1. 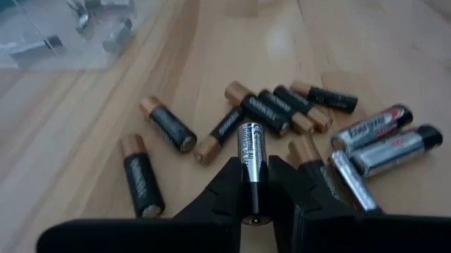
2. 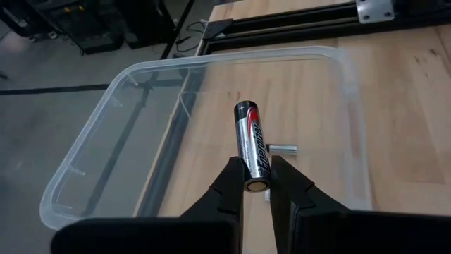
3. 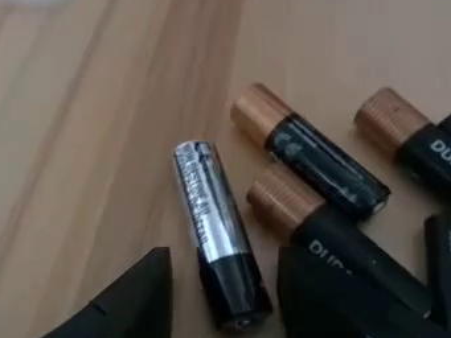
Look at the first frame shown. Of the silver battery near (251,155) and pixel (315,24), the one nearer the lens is the silver battery near (251,155).
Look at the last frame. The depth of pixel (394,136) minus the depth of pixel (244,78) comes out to -2.2 cm.
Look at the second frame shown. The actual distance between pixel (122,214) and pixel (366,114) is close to 33.5 cm.
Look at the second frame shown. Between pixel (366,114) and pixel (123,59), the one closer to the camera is pixel (366,114).
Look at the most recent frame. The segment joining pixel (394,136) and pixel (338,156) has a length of 1.9 cm.
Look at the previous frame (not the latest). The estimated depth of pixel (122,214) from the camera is 25.9 cm.
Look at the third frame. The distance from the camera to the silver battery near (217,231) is 10.2 cm.
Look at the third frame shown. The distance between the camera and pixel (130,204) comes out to 11.7 cm.
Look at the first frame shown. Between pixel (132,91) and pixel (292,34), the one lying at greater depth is pixel (292,34).
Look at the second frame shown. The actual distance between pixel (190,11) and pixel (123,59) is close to 80.0 cm.
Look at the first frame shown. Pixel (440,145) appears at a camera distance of 12.0 cm.
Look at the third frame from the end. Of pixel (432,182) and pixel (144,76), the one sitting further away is pixel (144,76).
